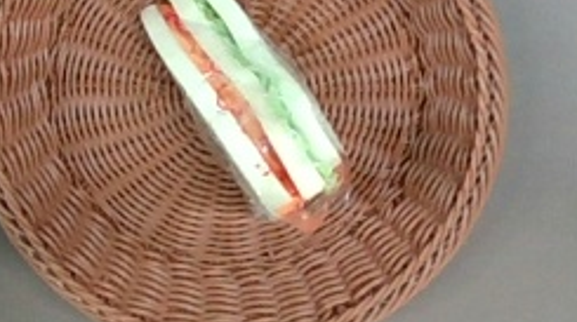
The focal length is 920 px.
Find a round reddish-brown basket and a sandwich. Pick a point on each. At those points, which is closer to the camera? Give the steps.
Round reddish-brown basket: at (107, 186), depth ~ 55.0 cm
Sandwich: at (255, 106), depth ~ 45.1 cm
Depths: 45.1 < 55.0
Closer: sandwich
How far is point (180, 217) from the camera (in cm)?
55.1
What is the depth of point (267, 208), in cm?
43.0
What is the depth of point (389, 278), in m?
0.514
